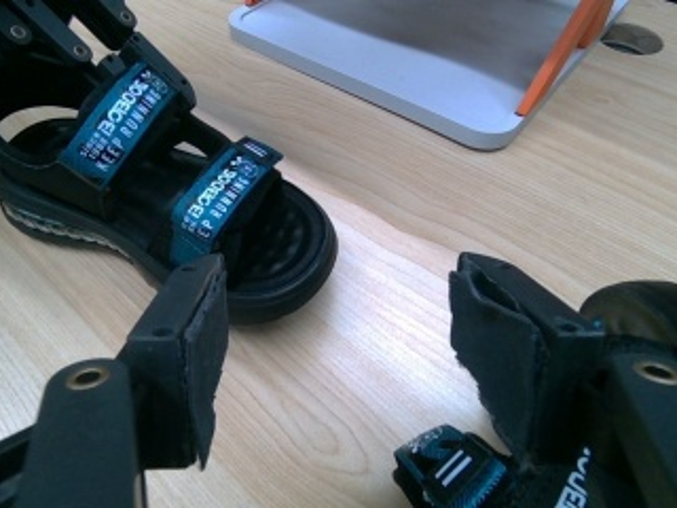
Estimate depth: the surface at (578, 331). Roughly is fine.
About 7 centimeters.

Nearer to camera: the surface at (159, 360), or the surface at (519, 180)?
The surface at (159, 360).

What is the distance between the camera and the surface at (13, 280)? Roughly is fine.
About 22 centimeters.

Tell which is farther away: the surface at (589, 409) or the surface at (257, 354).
The surface at (257, 354).

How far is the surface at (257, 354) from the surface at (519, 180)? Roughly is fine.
About 18 centimeters.

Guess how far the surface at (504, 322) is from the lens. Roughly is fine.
About 8 centimeters.

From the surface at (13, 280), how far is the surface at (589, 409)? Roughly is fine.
About 25 centimeters.

